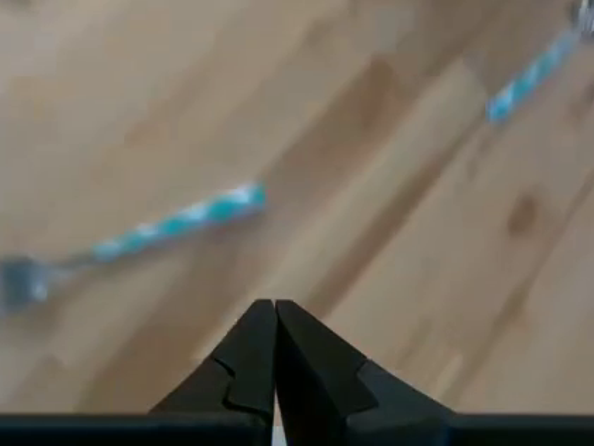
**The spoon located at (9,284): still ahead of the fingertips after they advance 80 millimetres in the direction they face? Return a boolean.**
true

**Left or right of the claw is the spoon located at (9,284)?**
left

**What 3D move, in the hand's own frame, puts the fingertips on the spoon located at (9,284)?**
left by 131 millimetres, down by 45 millimetres, forward by 118 millimetres

